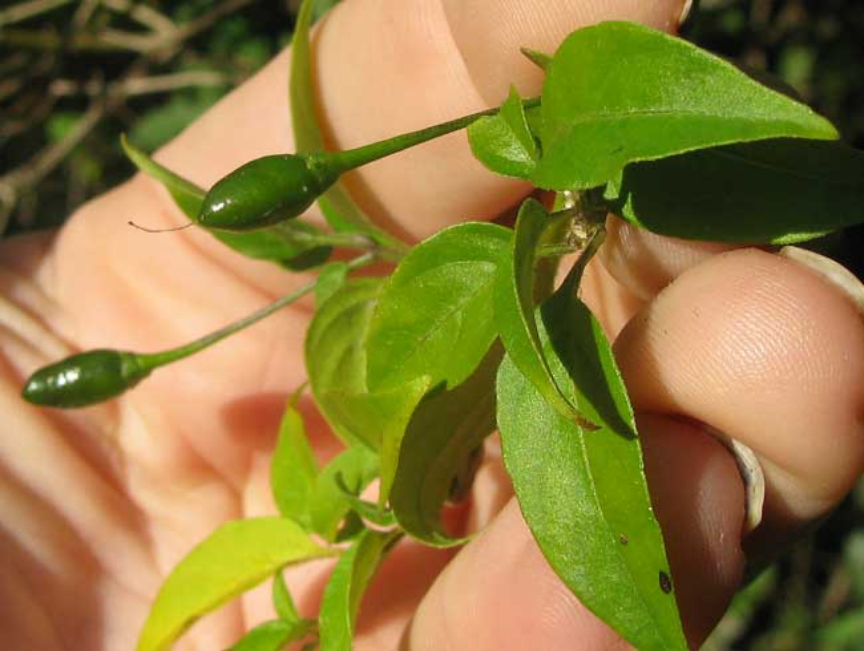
- depth at the green chili pepper located at (136, 367) (mm): 187
- depth at the plant stem located at (238, 324) (mm): 183
- depth at the green leaf located at (588, 481) (mm): 147
- depth at the surface at (121, 247) (mm): 238
- depth at the small green pepper located at (301, 178) (mm): 147
